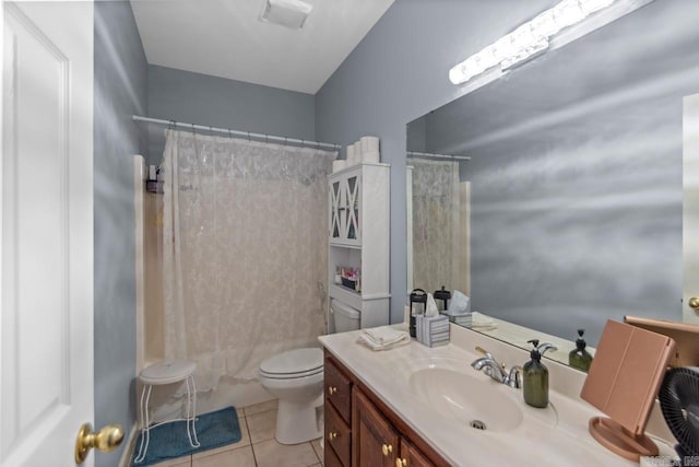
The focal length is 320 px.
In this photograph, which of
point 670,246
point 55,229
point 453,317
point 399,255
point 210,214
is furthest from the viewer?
point 210,214

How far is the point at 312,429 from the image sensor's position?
2.04 meters

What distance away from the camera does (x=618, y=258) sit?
2.95ft

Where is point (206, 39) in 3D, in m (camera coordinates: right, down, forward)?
(-1.02, -1.39, 2.27)

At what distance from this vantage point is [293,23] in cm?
203

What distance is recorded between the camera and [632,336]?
0.74 metres

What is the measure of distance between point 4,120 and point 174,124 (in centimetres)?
195

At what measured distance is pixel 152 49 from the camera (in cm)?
238

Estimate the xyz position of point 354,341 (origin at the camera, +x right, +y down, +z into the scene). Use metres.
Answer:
(0.02, 0.51, 1.47)

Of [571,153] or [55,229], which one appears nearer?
[55,229]

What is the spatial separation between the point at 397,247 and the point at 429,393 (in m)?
0.89

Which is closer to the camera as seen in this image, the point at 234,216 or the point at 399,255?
the point at 399,255

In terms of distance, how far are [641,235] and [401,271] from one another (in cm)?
114

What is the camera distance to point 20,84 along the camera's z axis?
48 centimetres

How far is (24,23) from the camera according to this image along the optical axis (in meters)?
0.49

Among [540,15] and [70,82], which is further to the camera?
[540,15]

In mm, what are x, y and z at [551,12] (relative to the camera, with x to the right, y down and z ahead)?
(665, -728, 1040)

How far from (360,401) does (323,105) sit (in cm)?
257

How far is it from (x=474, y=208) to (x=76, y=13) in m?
1.37

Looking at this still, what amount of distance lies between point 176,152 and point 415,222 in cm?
171

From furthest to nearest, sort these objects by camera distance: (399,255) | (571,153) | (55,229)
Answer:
(399,255) → (571,153) → (55,229)

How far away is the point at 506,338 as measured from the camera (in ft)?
4.03

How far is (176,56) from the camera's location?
97.2 inches
